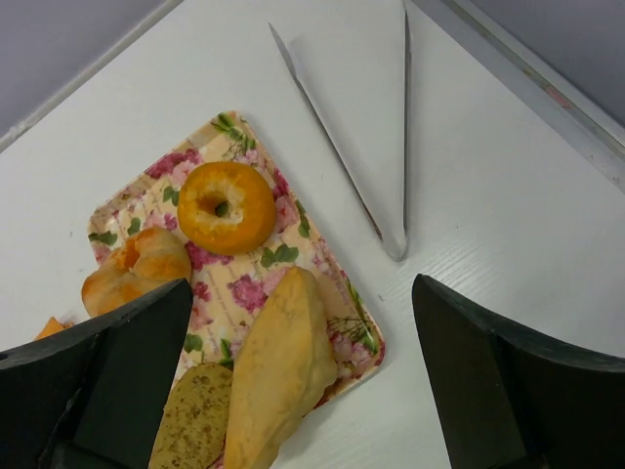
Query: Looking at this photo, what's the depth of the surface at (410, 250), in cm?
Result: 31.8
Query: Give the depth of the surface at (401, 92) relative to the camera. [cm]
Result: 36.2
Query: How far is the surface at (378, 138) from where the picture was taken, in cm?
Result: 35.6
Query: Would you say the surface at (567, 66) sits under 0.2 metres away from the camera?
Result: No.
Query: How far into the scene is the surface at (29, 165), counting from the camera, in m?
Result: 0.503
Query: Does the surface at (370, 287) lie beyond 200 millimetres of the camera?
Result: Yes.
